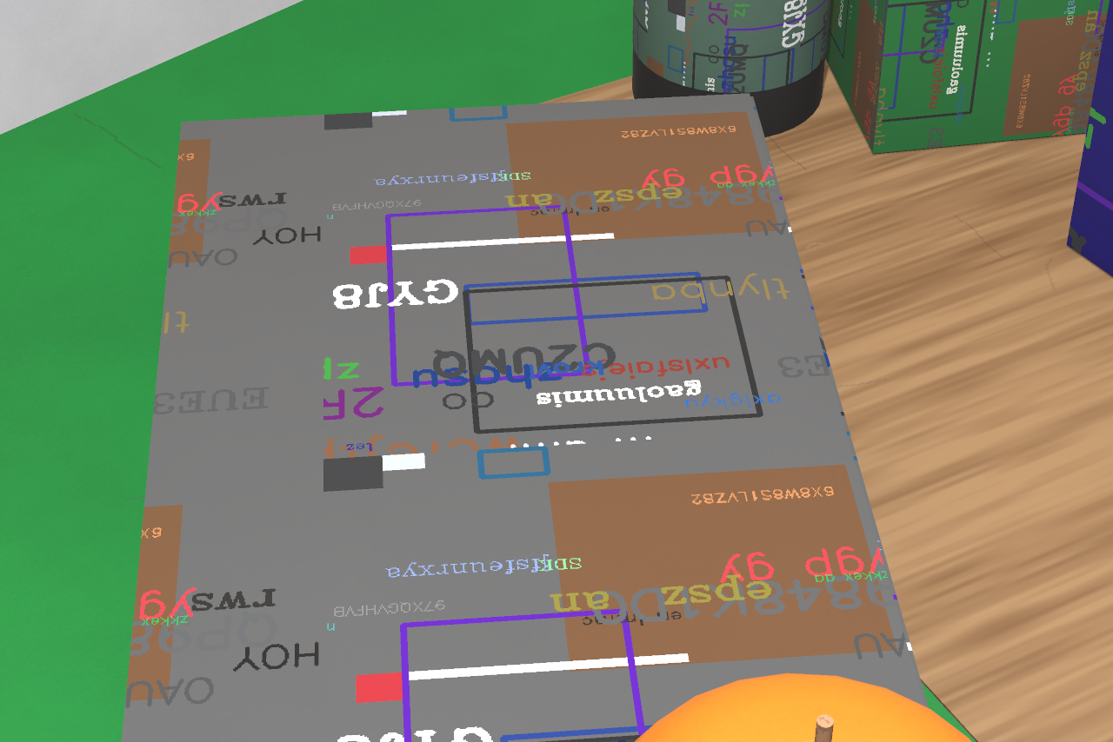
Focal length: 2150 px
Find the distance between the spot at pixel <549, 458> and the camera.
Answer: Roughly 17.5 in.
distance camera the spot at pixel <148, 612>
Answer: The depth is 16.2 in.
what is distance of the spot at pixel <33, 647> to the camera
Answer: 17.1 in or so.
